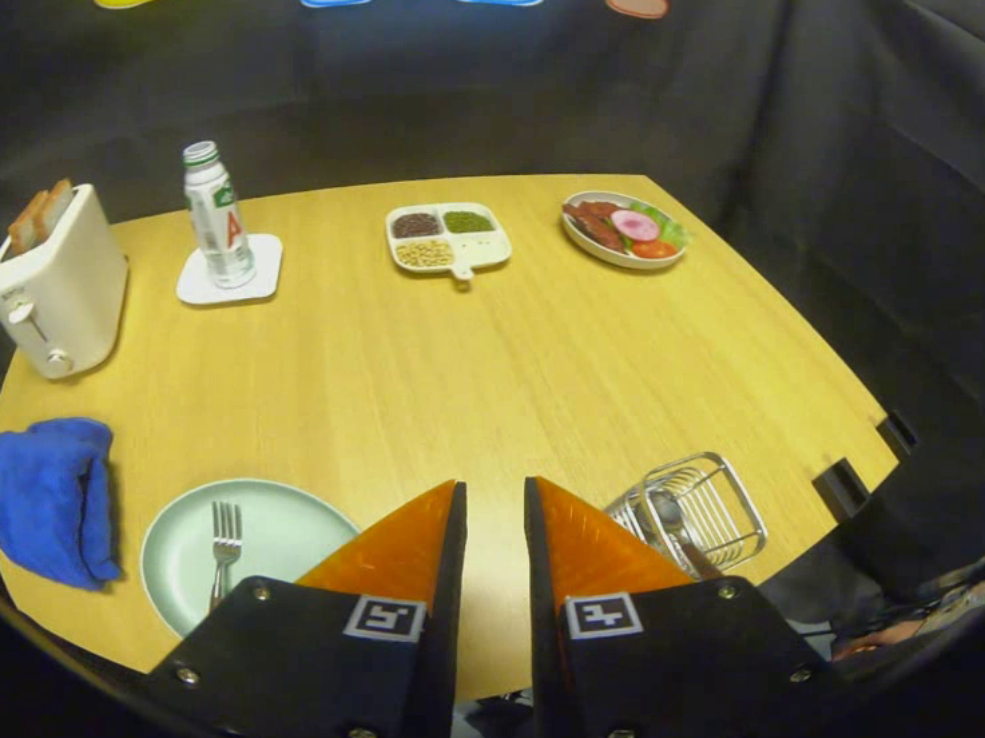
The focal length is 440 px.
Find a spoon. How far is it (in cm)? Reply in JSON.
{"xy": [675, 523], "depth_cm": 28.5}
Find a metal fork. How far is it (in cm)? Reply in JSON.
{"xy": [223, 550], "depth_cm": 23.1}
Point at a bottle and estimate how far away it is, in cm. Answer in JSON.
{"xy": [218, 215], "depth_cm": 37.9}
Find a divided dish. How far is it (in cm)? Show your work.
Position in the image: (448, 238)
Opposite edges: (388, 241), (509, 241)
Size in pixels = 509 - 388 = 121 px
True size ≈ 16.2 cm
Distance from the camera = focal length · true size / size in pixels = 440 · 16.2 / 121 = 58.9 cm
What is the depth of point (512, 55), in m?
0.568
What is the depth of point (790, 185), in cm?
75.5
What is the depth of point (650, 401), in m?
0.415
